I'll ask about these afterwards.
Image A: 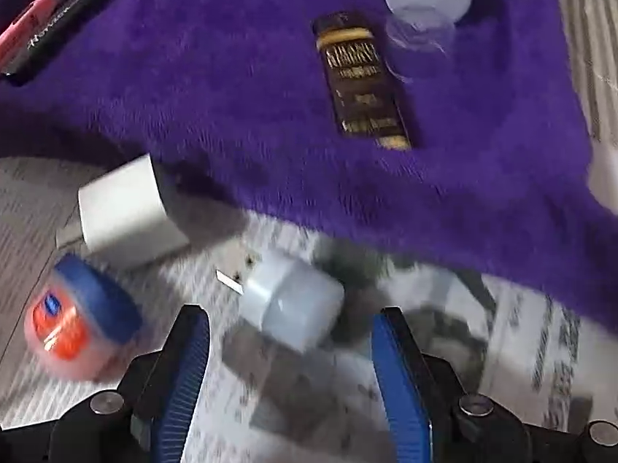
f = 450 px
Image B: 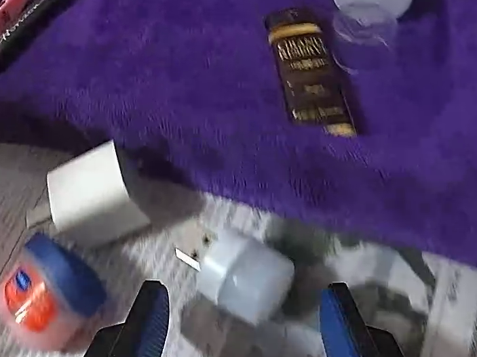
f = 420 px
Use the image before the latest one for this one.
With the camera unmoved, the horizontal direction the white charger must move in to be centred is right.
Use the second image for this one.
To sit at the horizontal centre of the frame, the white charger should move right.
